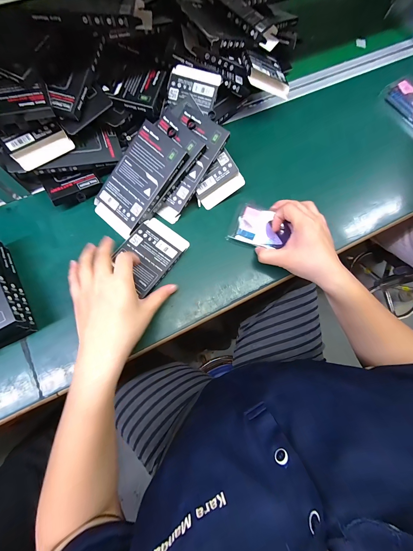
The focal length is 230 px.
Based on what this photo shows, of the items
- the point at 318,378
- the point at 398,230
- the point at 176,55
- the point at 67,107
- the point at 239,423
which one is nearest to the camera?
the point at 239,423

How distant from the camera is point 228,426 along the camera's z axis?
0.248 m

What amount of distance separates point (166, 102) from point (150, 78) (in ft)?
0.136

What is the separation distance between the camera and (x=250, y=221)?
356mm

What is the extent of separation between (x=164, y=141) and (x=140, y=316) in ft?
0.789

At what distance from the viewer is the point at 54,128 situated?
0.322 metres

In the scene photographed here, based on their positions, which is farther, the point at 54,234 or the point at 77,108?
the point at 54,234

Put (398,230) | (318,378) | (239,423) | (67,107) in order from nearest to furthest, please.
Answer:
(239,423), (318,378), (67,107), (398,230)

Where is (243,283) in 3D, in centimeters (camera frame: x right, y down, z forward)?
(5.6, 1.1, 34.4)

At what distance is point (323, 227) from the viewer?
0.311 m

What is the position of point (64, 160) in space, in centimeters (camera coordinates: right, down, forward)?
(-20.7, -16.8, 33.3)

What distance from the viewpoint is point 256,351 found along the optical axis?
1.677 feet

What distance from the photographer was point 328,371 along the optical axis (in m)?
0.288

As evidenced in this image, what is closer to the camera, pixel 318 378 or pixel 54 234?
pixel 318 378

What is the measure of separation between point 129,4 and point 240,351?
61.8cm

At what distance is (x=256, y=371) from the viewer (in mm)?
341

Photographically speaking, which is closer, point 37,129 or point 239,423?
point 239,423

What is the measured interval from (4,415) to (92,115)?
16.23 inches

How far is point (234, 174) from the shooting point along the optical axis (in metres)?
0.356

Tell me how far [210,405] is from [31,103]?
0.457 meters

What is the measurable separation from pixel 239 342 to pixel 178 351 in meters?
0.471

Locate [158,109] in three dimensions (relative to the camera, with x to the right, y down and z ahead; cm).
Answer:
(-7.4, -25.3, 34.9)

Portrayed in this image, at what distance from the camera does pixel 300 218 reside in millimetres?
306
